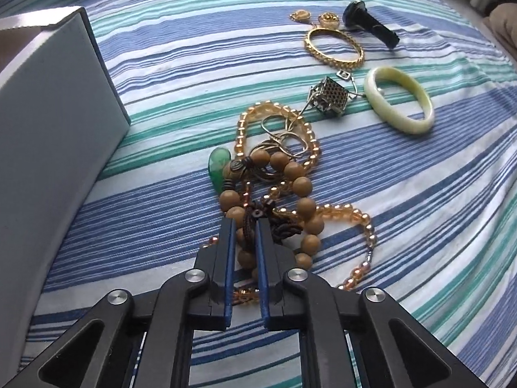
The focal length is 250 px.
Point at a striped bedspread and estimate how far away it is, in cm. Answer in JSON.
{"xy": [450, 218], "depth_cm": 14.4}
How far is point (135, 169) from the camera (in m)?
0.16
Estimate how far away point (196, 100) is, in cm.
19.0
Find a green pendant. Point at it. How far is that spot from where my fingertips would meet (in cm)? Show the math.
Where the fingertips would meet: pixel (242, 227), depth: about 13.1 cm
Green pendant: pixel (219, 167), depth: about 15.3 cm
Forward = object depth - fingertip depth = 15.3 - 13.1 = 2.2 cm
Right of the fingertips: about -1.4 cm
Down from the fingertips: about -3.1 cm
Straight-line distance = sqrt(forward^2 + right^2 + down^2) = sqrt(2.2^2 + (-1.4)^2 + (-3.1)^2) = 4.1 cm
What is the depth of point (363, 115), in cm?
19.0
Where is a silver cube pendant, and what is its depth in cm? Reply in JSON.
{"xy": [329, 93], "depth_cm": 18.1}
